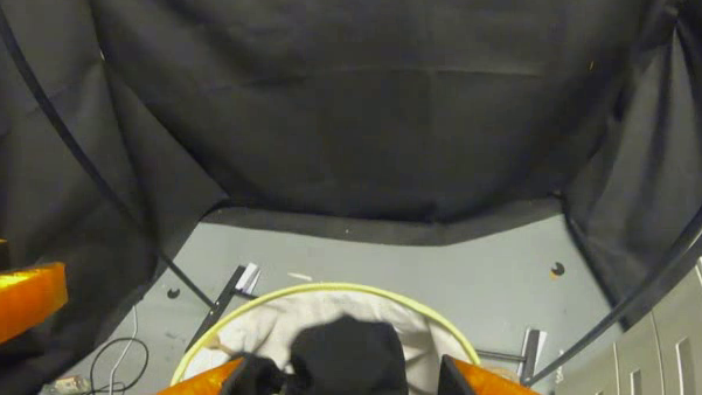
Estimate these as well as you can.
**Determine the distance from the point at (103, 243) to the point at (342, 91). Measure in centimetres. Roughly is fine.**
approximately 78 cm

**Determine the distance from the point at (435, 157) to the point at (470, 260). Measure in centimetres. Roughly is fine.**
approximately 34 cm

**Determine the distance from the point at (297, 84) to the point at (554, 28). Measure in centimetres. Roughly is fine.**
approximately 63 cm

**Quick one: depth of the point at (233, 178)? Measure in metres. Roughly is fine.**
approximately 1.12 m

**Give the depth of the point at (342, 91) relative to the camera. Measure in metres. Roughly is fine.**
approximately 0.86 m

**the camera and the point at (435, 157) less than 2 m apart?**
yes

